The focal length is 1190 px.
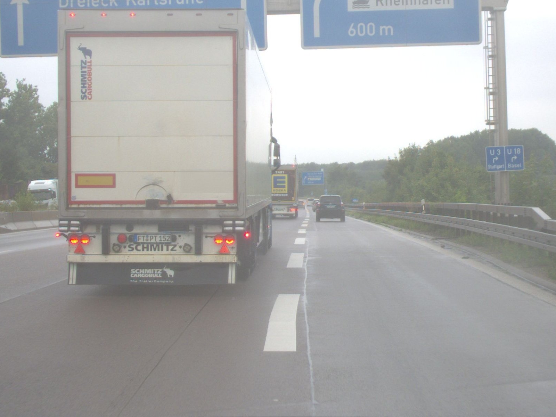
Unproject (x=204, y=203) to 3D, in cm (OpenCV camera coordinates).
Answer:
(-95, -7, 1545)

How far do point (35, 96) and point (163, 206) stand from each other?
2.15 meters

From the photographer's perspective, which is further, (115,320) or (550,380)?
(115,320)

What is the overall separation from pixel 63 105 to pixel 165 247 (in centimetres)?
226

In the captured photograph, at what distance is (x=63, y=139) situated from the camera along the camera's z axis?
15.4 m

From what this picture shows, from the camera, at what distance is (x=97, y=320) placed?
1353cm

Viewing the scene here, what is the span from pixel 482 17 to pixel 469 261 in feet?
52.8

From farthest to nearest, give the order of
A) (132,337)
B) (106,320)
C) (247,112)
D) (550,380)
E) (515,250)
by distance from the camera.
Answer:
(515,250) > (247,112) > (106,320) > (132,337) > (550,380)

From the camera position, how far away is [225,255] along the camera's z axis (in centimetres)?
1537

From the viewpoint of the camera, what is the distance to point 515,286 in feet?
64.0

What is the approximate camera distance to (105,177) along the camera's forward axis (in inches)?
606

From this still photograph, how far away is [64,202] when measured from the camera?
50.6 ft

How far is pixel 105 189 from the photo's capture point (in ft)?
50.7

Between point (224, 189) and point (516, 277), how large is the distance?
7.06m

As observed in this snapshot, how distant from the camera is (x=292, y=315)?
1503 centimetres

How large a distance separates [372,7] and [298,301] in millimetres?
24910

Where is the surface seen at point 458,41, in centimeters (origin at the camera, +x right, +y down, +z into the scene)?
(597, -549, 3945)

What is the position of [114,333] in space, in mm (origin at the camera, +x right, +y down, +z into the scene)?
(-1709, 1302, 12499)

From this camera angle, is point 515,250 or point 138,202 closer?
point 138,202

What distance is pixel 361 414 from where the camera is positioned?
8.13m

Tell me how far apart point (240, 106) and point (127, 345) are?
481 centimetres

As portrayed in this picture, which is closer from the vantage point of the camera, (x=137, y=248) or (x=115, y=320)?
(x=115, y=320)

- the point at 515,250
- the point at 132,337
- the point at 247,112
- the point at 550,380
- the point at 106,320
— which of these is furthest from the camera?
the point at 515,250
